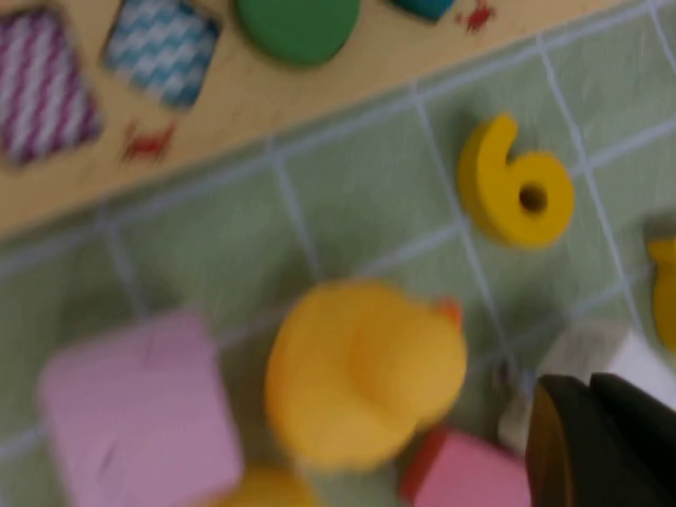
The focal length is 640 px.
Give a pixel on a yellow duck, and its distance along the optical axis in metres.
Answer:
(363,371), 0.160 metres

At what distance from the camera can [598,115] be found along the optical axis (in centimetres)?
22.8

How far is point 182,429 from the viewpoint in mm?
148

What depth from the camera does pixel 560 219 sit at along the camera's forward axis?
0.679ft

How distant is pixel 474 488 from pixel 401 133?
110 millimetres

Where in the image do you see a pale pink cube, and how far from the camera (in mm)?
(142, 413), 146 mm

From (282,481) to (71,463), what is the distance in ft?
0.182

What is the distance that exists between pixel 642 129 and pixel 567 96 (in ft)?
0.106

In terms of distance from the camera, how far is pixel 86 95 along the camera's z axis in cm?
17.6

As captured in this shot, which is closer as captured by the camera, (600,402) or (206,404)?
(600,402)

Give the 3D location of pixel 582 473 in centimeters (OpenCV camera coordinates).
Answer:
(3.1, 2.7, 8.2)

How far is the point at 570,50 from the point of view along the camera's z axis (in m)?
0.226

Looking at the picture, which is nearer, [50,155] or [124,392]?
[124,392]

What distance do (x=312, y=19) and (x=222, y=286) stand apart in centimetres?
7.9

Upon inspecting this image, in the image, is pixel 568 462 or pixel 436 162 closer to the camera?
pixel 568 462

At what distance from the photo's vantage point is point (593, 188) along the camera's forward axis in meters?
0.226

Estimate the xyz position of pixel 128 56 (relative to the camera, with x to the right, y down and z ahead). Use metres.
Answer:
(-0.058, -0.055, 0.176)

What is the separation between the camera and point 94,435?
0.470 feet

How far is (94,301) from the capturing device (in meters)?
0.178
